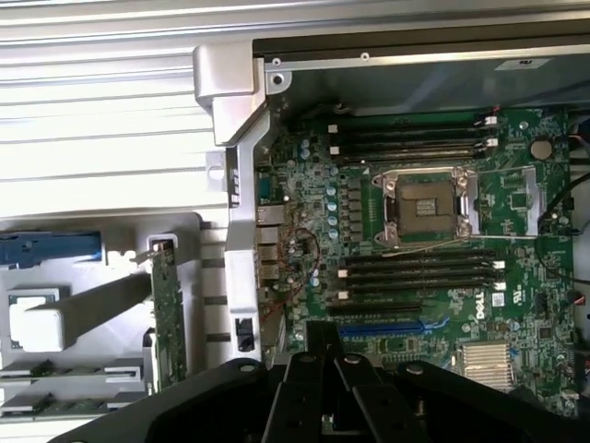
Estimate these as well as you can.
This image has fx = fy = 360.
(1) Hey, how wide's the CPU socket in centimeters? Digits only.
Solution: 8.4
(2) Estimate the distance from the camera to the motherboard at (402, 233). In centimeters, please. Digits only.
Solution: 35.0
